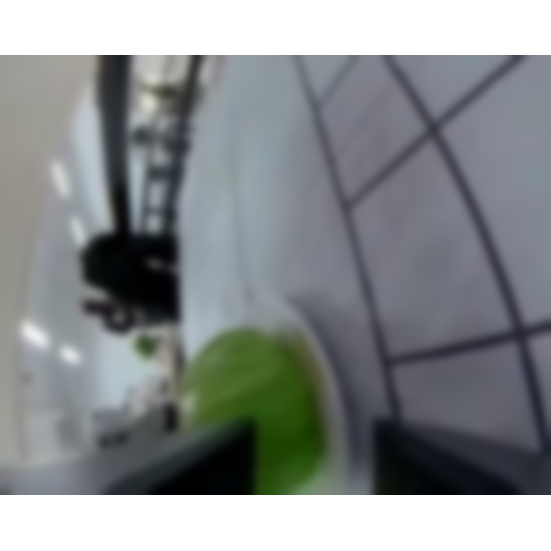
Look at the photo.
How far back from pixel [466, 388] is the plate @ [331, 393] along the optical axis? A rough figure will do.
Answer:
The front-to-back separation from pixel [466, 388] back to the plate @ [331, 393] is 5 centimetres.
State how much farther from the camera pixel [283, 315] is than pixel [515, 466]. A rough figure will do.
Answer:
The depth gap between pixel [515, 466] and the farther pixel [283, 315] is 11 centimetres.
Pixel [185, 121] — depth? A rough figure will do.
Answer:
The depth of pixel [185, 121] is 78 centimetres.
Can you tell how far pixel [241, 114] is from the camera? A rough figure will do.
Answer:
From where the picture was taken, pixel [241, 114] is about 28 centimetres away.
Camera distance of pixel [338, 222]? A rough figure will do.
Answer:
Pixel [338, 222] lies at roughly 12 centimetres from the camera.
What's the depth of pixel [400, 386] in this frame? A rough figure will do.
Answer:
From where the picture was taken, pixel [400, 386] is about 9 centimetres away.
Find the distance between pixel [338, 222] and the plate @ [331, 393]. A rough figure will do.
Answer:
The direct distance between pixel [338, 222] and the plate @ [331, 393] works out to 8 centimetres.
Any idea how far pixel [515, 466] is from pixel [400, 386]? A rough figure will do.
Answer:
Straight-line distance, pixel [515, 466] to pixel [400, 386]: 5 centimetres.
